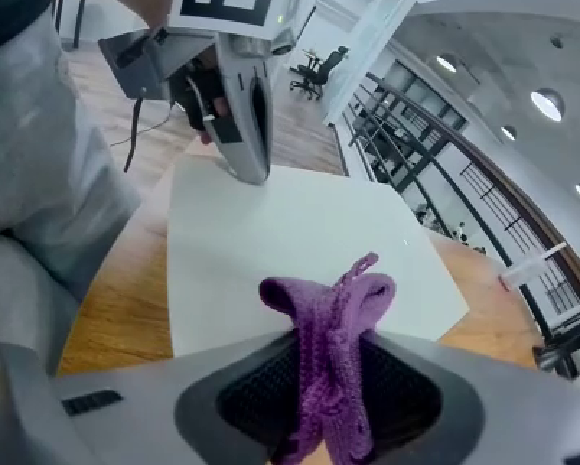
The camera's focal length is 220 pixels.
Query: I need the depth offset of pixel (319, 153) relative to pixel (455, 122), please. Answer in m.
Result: -2.3 m
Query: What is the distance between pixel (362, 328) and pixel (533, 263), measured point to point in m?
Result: 0.7 m
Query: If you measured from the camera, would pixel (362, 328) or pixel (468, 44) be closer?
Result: pixel (362, 328)
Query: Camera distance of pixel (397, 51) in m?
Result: 3.7 m
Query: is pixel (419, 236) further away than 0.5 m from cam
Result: nope
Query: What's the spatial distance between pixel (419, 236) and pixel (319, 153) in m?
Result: 2.2 m
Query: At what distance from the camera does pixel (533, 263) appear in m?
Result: 0.4 m
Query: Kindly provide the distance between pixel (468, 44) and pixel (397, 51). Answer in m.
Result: 1.6 m
